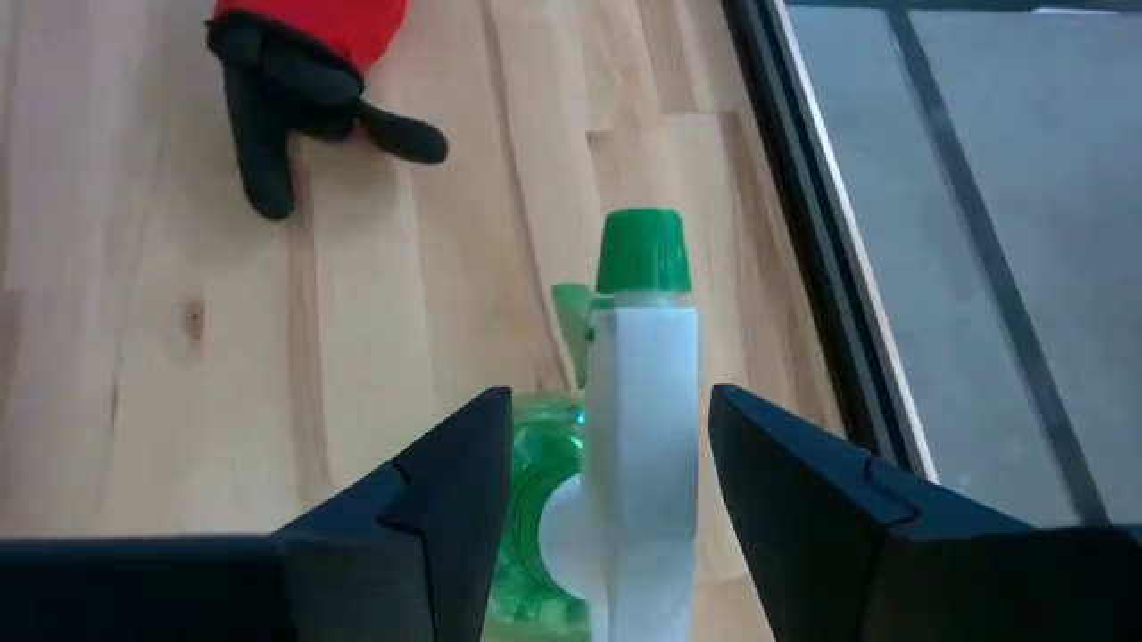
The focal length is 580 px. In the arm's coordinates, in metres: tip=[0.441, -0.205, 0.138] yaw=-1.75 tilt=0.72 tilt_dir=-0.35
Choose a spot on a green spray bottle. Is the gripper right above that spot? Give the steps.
Green spray bottle: at (614, 444)
Spot straight below the gripper: (625, 414)
Error right in the image ~ -0.004 m
Error up in the image ~ -0.006 m
Image right, in the arm's axes = (cos(yaw), sin(yaw)) = (cos(-1.75), sin(-1.75)) = (-0.178, -0.984)
Image up, in the arm's axes = (-sin(yaw), cos(yaw)) = (0.984, -0.178)
Move = error right * image right + error up * image up = -0.004 * (-0.178, -0.984) + (-0.006) * (0.984, -0.178) = (-0.005, 0.005) m
Goal = tip + move = (0.441, -0.205) + (-0.005, 0.005) = (0.436, -0.200) m
Length of the move = sqrt((-0.005)**2 + 0.005**2) = 0.007 m
Lined up (within 0.02 m)? 0.007 < 0.02, so yes
